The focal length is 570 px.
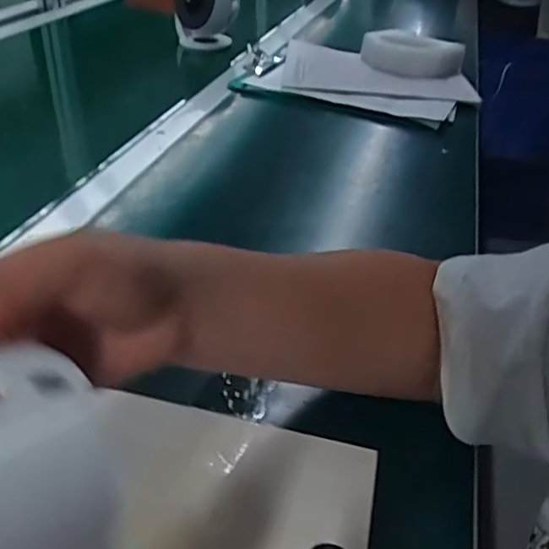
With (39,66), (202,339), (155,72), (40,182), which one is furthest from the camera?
(40,182)

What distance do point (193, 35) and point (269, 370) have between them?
0.900m

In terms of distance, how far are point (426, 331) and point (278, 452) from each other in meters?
0.111

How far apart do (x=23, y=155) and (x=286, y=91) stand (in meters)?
0.800

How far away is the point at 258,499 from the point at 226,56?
945mm

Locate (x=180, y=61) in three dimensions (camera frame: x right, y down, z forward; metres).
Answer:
(-0.174, -0.393, 1.055)

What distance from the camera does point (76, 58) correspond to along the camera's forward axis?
129.2 cm

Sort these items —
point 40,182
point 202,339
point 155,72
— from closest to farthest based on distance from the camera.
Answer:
1. point 202,339
2. point 155,72
3. point 40,182

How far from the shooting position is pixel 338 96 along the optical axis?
2.670 feet

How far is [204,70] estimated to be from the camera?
105.6cm

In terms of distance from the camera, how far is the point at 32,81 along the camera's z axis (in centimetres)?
127.5

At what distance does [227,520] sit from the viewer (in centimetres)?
30.2

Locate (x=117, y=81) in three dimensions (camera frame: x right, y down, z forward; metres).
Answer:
(-0.342, -0.422, 1.251)

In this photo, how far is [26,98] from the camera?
129.4cm

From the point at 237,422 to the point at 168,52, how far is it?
36.50 inches

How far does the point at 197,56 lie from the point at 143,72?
0.639ft

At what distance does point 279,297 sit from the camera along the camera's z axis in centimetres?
29.2

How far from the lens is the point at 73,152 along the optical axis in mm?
1358

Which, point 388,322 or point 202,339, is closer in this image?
point 202,339

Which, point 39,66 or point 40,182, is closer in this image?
point 39,66

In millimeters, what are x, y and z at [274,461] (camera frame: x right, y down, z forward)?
(0, 109, 333)

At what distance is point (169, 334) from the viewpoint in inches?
9.77
